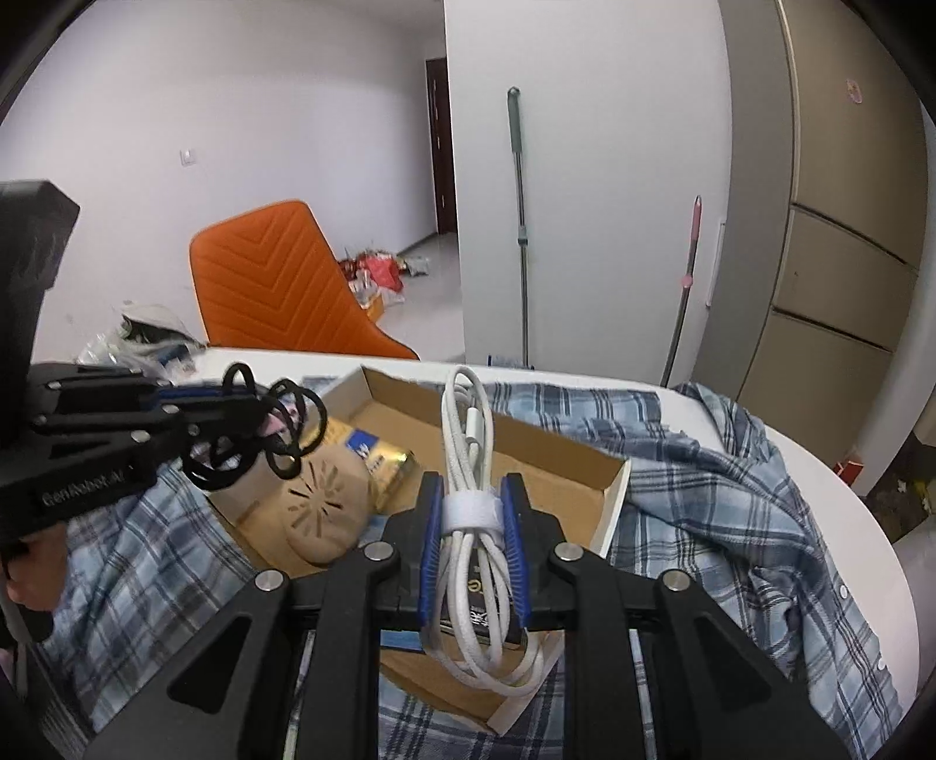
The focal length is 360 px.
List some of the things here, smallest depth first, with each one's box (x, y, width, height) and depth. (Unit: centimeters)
beige round object: [281, 445, 93, 120]; 20.8 cm
cardboard box: [211, 368, 419, 366]; 24.8 cm
orange chair: [190, 201, 228, 158]; 76.5 cm
green mop handle: [508, 87, 15, 67]; 86.8 cm
red plastic bag: [365, 256, 38, 37]; 234.6 cm
clear plastic bag: [379, 286, 26, 21]; 240.5 cm
clear plastic bag: [405, 255, 25, 22]; 295.1 cm

